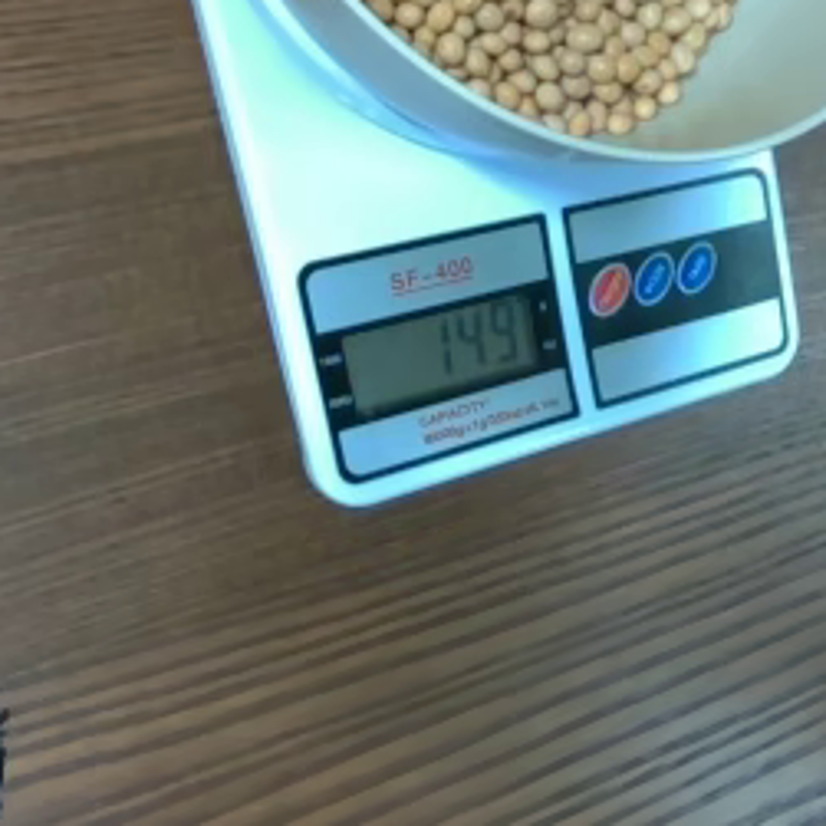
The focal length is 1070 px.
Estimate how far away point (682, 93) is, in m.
0.260
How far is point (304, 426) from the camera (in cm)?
25.9
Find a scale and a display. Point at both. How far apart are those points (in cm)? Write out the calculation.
Scale: at (521, 301), depth ≈ 27.9 cm
Display: at (432, 357), depth ≈ 27.0 cm
Offset in the image plane ≈ 2.7 cm
Depth offset = 27.9 − 27.0 = 0.9 cm
Straight-line distance = √(offset in the image plane² + depth offset²) = √(2.7² + 0.9²) = 2.8 cm
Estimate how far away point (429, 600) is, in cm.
28.5
